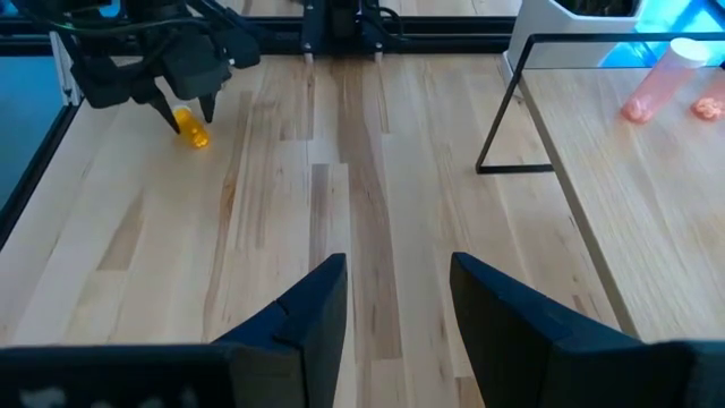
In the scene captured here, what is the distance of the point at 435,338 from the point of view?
34.3 cm

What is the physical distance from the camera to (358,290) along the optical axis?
0.365m

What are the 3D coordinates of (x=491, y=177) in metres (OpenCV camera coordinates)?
(0.149, -0.033, 0.450)

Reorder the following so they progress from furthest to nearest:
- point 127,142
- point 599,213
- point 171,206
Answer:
point 127,142 → point 171,206 → point 599,213

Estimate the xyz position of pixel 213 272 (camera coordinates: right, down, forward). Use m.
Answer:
(-0.157, 0.069, 0.368)

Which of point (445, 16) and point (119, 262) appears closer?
point (119, 262)

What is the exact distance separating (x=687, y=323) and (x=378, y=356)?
224 mm

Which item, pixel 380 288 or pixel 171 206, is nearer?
pixel 380 288

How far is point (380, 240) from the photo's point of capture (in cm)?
39.6

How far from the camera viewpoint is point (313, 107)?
504mm

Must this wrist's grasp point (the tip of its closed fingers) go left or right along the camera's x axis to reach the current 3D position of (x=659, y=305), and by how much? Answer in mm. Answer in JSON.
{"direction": "right", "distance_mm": 162}

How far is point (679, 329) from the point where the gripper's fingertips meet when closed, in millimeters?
202

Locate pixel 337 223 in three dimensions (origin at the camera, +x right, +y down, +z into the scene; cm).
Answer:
(-3.6, 2.1, 40.6)

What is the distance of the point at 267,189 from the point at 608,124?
34.3 centimetres

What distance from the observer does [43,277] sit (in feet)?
1.173

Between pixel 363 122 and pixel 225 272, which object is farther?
pixel 363 122

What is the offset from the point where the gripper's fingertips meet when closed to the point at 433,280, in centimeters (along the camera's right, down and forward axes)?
(5.4, 5.9, 26.4)

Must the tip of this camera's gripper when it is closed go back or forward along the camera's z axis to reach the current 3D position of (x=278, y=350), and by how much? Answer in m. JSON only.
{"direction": "back", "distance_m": 0.056}

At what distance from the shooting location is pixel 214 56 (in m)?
0.355

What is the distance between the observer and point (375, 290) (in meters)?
0.366

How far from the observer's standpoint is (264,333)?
0.061 meters

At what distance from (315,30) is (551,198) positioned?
1.359 ft

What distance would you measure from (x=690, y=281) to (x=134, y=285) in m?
0.451

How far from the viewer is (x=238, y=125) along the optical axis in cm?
48.0

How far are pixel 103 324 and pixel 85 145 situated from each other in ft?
0.793

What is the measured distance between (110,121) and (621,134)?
22.54 inches

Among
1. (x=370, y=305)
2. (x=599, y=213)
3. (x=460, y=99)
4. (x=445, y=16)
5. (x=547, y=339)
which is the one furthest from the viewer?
(x=445, y=16)
